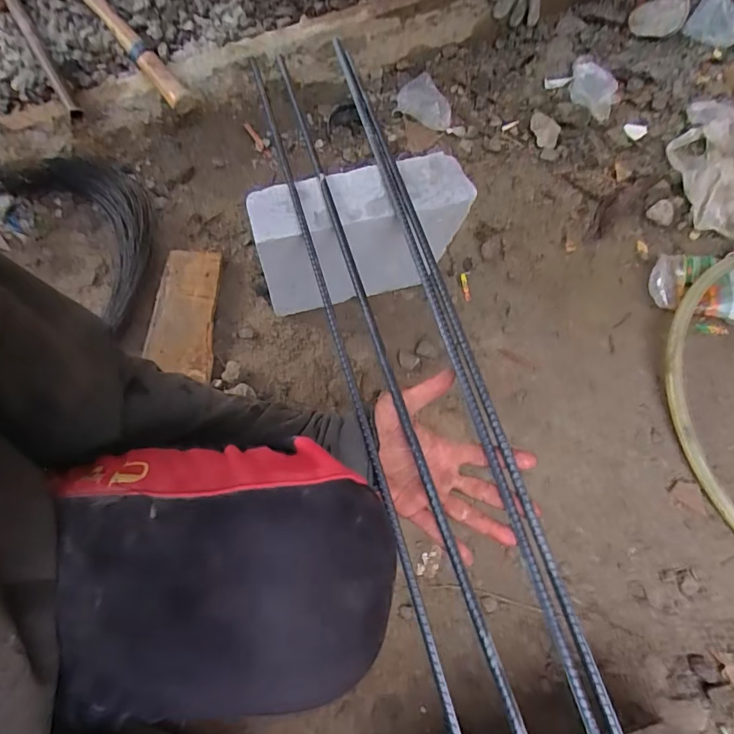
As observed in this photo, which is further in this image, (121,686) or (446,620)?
(446,620)

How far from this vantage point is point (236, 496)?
235 millimetres

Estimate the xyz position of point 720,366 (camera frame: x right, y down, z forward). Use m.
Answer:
(0.527, -0.002, 0.728)

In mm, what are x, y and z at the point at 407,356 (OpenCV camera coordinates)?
(60, -16, 713)

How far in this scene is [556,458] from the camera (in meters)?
0.678

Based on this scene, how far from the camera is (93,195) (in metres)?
0.768

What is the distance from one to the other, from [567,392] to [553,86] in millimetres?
609

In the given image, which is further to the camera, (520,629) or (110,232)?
(110,232)

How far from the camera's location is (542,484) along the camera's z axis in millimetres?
666

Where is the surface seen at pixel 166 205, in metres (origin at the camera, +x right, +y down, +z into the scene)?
(-0.337, -0.271, 0.799)

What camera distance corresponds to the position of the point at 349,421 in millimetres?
454

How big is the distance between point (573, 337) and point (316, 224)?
1.422 feet

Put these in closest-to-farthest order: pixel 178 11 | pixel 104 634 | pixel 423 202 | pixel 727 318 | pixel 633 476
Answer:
pixel 104 634 < pixel 423 202 < pixel 633 476 < pixel 727 318 < pixel 178 11

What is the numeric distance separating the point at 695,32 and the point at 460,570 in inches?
46.56

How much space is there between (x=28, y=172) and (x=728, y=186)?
3.792 feet

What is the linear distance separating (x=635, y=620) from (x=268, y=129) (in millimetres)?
889

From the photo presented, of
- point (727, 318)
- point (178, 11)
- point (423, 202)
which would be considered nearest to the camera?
point (423, 202)

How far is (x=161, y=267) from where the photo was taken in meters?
0.738

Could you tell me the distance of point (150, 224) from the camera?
2.541ft

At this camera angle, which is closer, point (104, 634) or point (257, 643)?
point (257, 643)

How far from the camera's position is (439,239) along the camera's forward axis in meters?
0.625

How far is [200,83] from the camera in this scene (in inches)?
30.00

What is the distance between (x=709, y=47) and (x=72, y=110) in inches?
45.91
